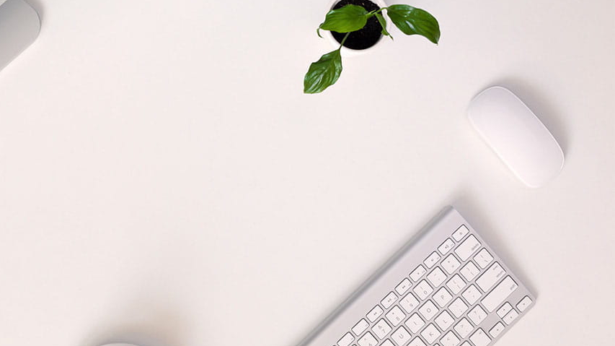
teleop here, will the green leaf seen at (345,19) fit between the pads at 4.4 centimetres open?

yes

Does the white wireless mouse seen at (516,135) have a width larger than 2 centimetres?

yes

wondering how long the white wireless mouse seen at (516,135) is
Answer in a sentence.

Measured along its longest side, the white wireless mouse seen at (516,135) is about 11.0 centimetres.

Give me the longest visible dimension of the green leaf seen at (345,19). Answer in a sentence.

The estimate for the length of the green leaf seen at (345,19) is 4.5 centimetres.

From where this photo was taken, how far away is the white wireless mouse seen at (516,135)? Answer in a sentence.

The depth of the white wireless mouse seen at (516,135) is 89.0 centimetres.

